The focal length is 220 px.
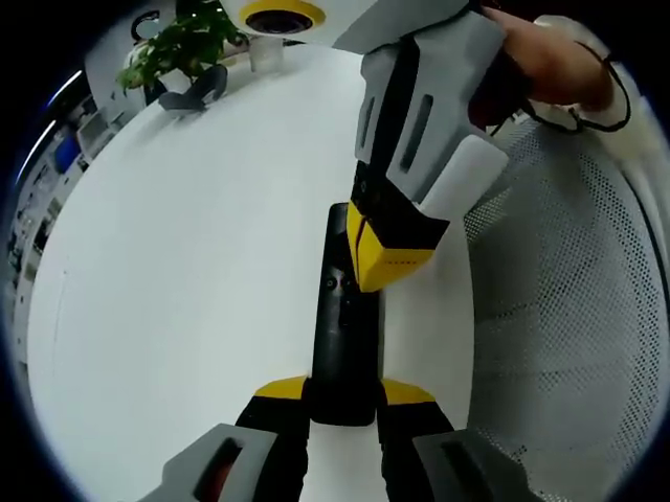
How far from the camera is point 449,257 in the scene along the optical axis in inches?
6.45

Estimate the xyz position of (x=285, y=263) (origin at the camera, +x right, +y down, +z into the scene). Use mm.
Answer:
(-44, -4, 157)

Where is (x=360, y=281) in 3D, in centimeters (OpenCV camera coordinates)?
(0.7, 0.7, 11.5)

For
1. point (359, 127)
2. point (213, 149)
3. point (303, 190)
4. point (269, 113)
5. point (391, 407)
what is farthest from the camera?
point (269, 113)

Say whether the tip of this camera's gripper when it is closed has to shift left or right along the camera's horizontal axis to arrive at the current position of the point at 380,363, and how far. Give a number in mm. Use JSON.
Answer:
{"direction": "right", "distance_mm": 24}

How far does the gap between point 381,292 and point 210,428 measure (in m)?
0.160

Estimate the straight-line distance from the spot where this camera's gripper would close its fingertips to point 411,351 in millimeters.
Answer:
47

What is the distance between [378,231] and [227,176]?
196 millimetres

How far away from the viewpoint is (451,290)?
0.152 meters

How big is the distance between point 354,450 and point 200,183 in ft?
0.923

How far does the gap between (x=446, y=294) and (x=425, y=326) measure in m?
0.030

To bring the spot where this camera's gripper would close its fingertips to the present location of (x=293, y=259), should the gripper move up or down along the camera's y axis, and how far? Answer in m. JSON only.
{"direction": "up", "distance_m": 0.056}

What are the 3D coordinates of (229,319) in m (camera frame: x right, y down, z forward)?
(-0.082, 0.036, 0.137)

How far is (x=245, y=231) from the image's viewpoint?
168 mm

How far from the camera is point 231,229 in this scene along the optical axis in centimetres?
16.8

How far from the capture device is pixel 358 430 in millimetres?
111

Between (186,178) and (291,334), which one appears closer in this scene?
(291,334)

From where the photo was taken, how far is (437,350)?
0.438 feet

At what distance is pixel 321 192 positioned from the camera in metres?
0.187

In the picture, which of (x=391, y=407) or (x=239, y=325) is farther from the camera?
(x=239, y=325)

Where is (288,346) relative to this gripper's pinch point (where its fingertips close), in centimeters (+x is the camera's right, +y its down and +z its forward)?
(-3.4, 0.0, 0.8)

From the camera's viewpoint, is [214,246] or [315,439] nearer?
[315,439]

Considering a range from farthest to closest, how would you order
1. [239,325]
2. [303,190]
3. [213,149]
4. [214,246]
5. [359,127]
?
[213,149] > [303,190] > [214,246] > [239,325] > [359,127]

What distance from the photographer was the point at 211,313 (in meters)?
0.138

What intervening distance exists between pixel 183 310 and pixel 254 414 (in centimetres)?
12.1

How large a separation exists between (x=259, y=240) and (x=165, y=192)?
0.546 feet

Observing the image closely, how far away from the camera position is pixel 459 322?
14.2 cm
